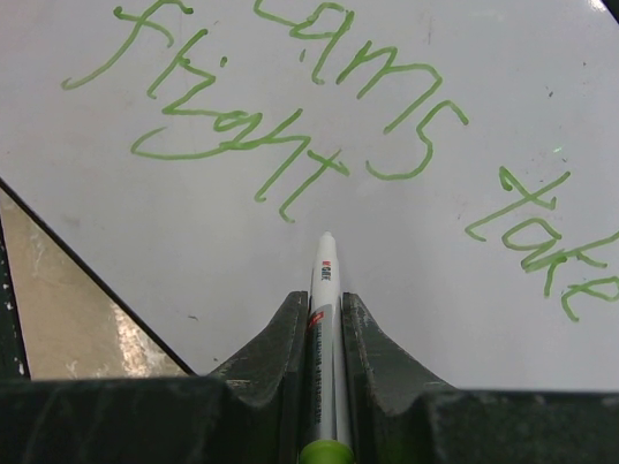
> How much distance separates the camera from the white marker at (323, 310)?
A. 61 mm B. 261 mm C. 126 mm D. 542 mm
C. 126 mm
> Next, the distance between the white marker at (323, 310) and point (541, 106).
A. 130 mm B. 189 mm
A. 130 mm
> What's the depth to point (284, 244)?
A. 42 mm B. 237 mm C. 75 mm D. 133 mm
B. 237 mm
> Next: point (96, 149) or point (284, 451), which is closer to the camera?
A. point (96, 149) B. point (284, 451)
B. point (284, 451)
